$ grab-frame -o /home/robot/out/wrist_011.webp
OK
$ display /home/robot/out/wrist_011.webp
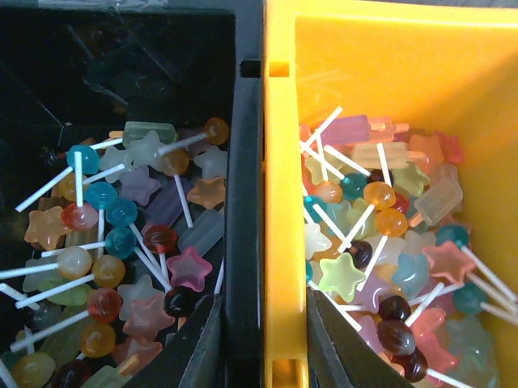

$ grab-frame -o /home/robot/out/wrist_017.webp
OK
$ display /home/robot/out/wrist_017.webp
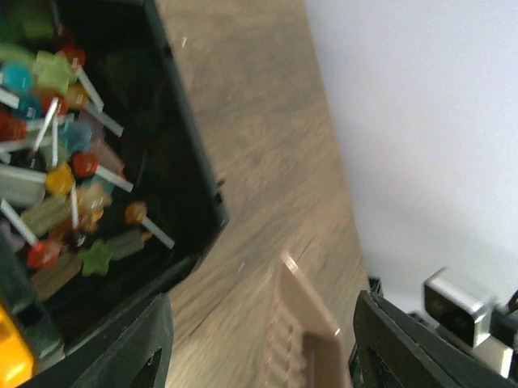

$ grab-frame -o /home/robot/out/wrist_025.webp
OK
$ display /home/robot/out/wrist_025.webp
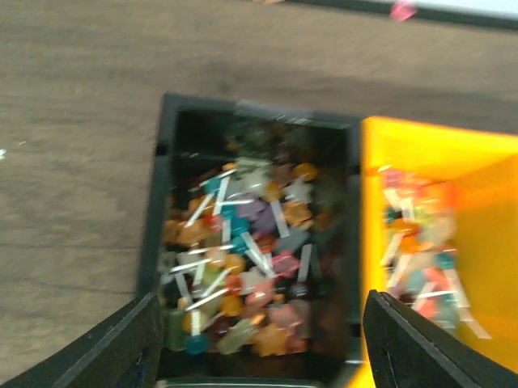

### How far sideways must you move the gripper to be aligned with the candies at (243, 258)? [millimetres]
15 mm to the left

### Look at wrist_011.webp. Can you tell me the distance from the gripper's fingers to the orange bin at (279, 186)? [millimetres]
about 39 mm

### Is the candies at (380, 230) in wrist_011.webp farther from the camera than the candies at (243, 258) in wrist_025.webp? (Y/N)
N

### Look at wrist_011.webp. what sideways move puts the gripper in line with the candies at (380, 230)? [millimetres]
56 mm to the right

